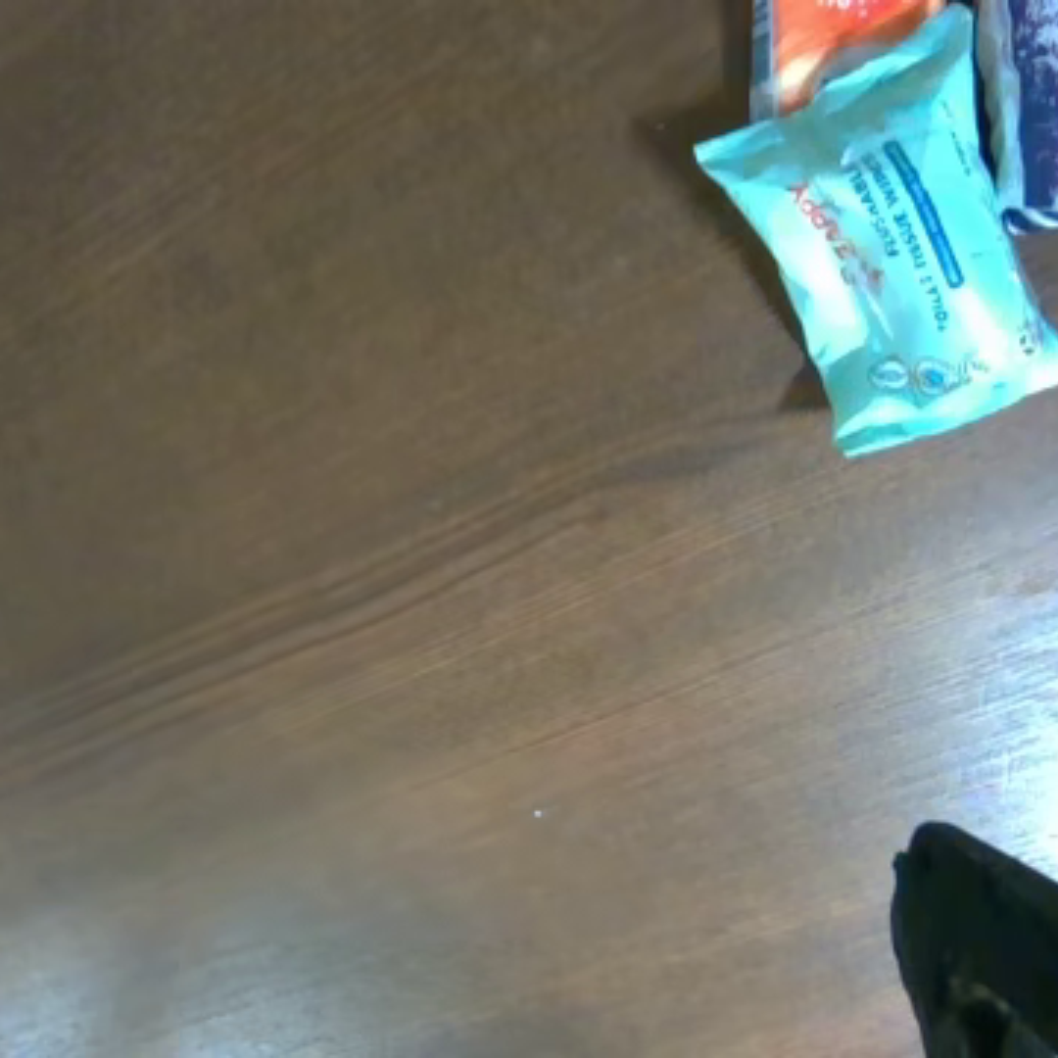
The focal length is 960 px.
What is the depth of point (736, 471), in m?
0.352
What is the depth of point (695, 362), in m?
0.349
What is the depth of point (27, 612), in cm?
42.6
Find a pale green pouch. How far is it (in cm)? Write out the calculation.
Position in the image: (856, 177)
Edges: (832, 84), (991, 412)
Span in pixels = sqrt((991 - 832)**2 + (412 - 84)**2) = 365 px
Real span ~ 11.4 cm
Depth = focal length * real span / span in pixels = 960 * 11.4 / 365 = 30.0 cm
